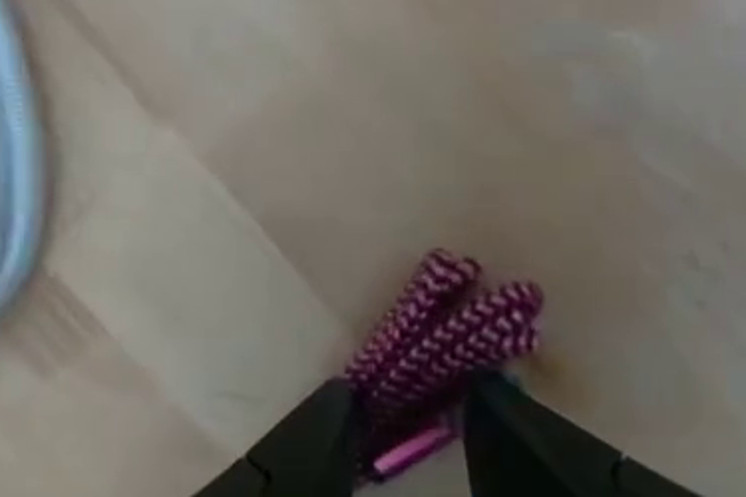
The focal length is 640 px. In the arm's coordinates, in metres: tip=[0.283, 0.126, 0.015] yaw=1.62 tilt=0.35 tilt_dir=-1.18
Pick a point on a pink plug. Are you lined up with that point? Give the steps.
Pink plug: at (412, 452)
Going straight down, the gripper lands at: (413, 382)
Offset right in the picture ≈ 0.001 m
Offset up in the picture ≈ -0.014 m
Picture right, in the arm's axes = (cos(yaw), sin(yaw)) = (cos(1.62), sin(1.62)) = (-0.049, 0.999)
Picture up, in the arm's axes = (-sin(yaw), cos(yaw)) = (-0.999, -0.049)
Move = offset right * picture right + offset up * picture up = 0.001 * (-0.049, 0.999) + (-0.014) * (-0.999, -0.049) = (0.014, 0.002) m
Goal = tip + move = (0.283, 0.126) + (0.014, 0.002) = (0.297, 0.128) m
Distance to move = sqrt(0.014^2 + 0.002^2) = 0.014 m
Lined up (within 0.02 m)? 0.014 < 0.02, so yes
